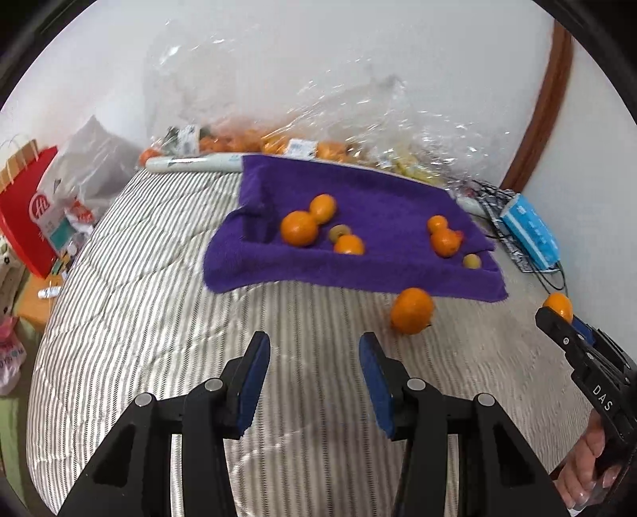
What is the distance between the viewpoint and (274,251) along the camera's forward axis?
0.722 feet

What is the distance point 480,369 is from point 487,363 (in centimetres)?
1.6

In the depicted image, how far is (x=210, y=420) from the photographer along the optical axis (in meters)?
0.06

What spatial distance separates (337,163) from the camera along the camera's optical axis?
0.37 meters

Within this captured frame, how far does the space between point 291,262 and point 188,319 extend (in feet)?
0.36

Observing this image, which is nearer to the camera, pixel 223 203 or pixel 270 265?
pixel 270 265

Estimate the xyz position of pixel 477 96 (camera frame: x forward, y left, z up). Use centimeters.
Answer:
(37.4, -39.8, 43.8)

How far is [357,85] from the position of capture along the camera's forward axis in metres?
0.36

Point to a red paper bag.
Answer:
(24, 209)

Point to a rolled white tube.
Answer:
[195, 163]

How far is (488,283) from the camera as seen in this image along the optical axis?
26.0cm

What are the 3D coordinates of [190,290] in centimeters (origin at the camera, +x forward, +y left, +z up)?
(22.1, 12.3, -1.4)

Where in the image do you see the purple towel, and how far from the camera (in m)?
(378, 191), 0.377 m

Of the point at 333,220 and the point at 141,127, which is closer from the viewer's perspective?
the point at 333,220

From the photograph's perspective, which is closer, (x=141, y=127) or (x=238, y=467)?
(x=238, y=467)

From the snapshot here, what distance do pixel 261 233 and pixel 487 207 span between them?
1.492 ft

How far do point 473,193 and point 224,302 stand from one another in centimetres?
49.6

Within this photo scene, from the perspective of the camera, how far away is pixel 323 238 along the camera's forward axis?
289mm

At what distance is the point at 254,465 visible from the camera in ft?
0.44

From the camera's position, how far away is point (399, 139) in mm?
404
